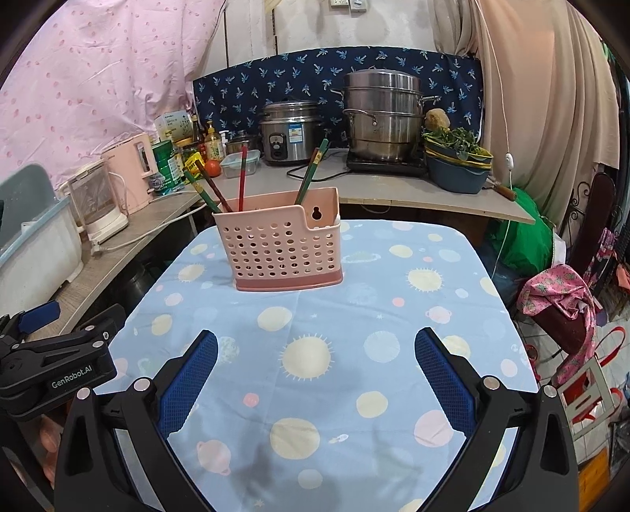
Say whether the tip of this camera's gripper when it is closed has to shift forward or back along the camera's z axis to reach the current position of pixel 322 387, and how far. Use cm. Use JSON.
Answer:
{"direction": "forward", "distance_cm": 13.2}

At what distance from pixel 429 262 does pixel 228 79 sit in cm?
124.0

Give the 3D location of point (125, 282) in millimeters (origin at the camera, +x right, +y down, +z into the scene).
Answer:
(-551, 52, 544)

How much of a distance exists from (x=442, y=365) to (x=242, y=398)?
0.25m

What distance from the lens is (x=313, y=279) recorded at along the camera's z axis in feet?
1.31

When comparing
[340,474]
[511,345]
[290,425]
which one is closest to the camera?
[340,474]

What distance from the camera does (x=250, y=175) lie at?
33.60 inches

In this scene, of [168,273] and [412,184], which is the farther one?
[412,184]

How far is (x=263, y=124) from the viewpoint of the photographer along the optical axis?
824 mm

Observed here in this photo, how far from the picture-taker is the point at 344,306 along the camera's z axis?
1.185 feet

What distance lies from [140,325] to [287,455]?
337mm

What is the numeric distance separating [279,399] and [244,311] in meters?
0.16

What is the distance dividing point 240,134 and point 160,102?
465 millimetres

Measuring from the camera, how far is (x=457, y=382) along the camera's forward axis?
0.07 meters

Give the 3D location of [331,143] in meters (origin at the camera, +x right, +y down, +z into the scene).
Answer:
(0.073, -0.607, 1.118)

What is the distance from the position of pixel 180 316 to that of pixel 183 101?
121.2 cm

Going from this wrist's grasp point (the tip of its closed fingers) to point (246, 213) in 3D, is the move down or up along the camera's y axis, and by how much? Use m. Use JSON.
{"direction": "up", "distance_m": 0.107}

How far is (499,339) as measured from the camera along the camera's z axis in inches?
10.81

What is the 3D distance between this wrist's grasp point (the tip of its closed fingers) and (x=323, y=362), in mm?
181

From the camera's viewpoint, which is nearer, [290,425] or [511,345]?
[290,425]

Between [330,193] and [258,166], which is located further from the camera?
[258,166]

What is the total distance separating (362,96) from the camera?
63.7 cm

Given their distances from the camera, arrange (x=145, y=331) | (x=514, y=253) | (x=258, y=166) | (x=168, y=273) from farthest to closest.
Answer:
(x=258, y=166) → (x=514, y=253) → (x=168, y=273) → (x=145, y=331)

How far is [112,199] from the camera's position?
543mm

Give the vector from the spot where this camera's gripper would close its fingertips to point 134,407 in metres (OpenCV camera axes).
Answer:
(-0.059, 0.009, -0.078)

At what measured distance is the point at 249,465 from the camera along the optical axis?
18.4cm

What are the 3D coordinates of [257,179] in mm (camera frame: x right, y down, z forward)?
(-207, -298, 805)
